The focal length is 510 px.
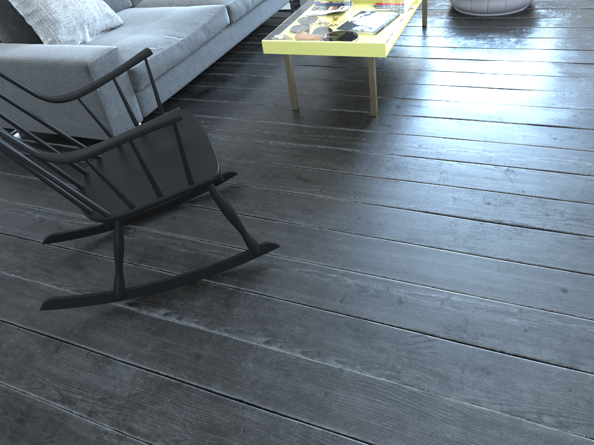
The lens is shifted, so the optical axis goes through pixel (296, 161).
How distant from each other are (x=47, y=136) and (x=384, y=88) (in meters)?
1.84

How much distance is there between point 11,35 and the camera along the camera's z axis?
8.88ft

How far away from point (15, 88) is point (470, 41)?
254cm

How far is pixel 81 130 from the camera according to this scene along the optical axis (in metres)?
2.50

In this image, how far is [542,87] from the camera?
252 cm

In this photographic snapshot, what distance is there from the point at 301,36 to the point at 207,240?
9.21 meters

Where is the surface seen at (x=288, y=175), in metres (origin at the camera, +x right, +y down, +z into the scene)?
(-0.04, 0.06, 2.16)

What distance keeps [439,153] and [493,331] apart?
35.5 inches

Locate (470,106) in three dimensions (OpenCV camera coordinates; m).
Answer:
(0.83, -0.27, 2.45)

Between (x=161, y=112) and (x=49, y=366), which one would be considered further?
(x=161, y=112)

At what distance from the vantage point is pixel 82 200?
1.47 metres

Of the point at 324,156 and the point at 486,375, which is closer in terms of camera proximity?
the point at 486,375

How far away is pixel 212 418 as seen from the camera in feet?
4.27

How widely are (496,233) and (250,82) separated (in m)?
1.77

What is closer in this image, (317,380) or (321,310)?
(317,380)

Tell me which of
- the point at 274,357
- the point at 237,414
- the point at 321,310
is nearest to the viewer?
the point at 237,414

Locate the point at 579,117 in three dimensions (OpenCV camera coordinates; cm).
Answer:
(124, -19, 224)

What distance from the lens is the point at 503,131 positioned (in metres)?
2.23

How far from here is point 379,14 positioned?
31.8 ft

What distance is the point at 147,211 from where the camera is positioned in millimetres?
2026

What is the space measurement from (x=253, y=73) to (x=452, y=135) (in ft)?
4.49

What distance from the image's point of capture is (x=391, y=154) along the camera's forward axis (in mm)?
2198

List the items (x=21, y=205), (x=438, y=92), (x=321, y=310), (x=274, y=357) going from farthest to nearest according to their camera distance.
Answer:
1. (x=438, y=92)
2. (x=21, y=205)
3. (x=321, y=310)
4. (x=274, y=357)
